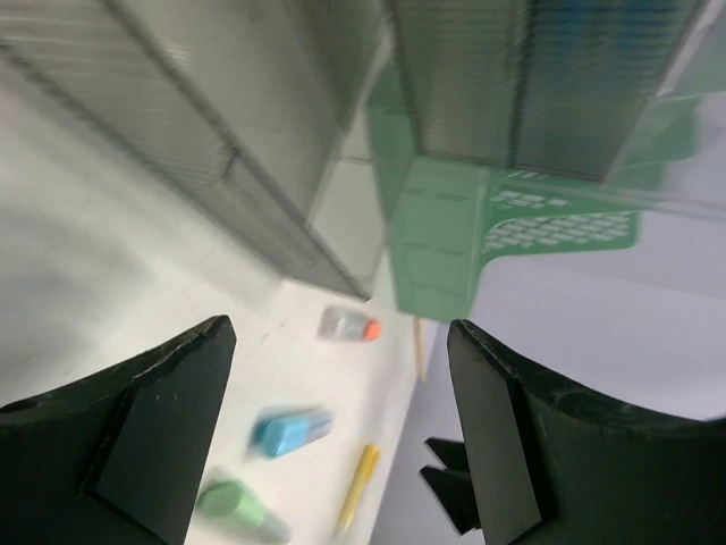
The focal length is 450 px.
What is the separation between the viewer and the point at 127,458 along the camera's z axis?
0.08 metres

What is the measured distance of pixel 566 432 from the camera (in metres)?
0.07

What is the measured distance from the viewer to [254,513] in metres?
0.25

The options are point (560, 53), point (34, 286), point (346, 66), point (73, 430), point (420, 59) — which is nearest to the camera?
point (73, 430)

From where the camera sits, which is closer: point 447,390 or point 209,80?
point 209,80

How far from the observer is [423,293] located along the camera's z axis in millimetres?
526

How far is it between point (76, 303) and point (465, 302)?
0.43 metres

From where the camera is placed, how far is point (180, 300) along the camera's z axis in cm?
18.4

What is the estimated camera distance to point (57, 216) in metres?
0.13

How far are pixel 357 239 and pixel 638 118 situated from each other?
0.737 feet

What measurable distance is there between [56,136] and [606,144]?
0.713 feet

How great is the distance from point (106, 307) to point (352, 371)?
0.32 m

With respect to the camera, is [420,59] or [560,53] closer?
[560,53]

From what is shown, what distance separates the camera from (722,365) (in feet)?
2.85

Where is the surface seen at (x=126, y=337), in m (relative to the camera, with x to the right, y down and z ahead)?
(-0.083, 0.022, 0.161)

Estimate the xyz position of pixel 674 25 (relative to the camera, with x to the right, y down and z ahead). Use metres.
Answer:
(0.102, -0.080, 0.140)

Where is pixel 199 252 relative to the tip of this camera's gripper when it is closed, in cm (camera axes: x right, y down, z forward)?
(-6.0, -2.7, 3.9)

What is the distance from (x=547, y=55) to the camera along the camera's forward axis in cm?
16.4

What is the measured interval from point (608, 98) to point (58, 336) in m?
0.22

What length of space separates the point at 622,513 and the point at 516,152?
206 mm

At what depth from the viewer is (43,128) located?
0.387ft

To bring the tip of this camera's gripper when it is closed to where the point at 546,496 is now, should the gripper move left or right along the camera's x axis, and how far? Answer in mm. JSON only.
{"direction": "right", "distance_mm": 37}

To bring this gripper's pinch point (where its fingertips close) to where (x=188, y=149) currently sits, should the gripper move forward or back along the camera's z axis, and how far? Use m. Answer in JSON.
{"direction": "back", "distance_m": 0.027}

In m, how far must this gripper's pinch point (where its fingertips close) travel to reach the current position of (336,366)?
0.25

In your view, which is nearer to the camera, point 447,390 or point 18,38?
point 18,38

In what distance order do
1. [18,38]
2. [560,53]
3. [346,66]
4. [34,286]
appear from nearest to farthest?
[18,38]
[34,286]
[560,53]
[346,66]

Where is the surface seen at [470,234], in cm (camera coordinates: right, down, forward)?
(10.5, -3.8, 40.3)
